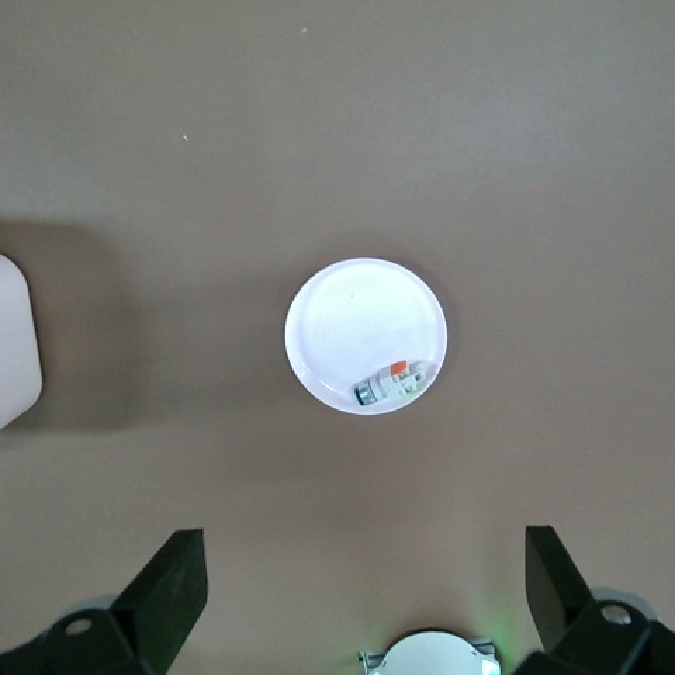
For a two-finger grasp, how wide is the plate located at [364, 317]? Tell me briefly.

The physical width of the plate located at [364, 317] comes out to 18.4 centimeters.

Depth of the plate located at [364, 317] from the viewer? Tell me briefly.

The plate located at [364, 317] has a depth from the camera of 63.1 centimeters.

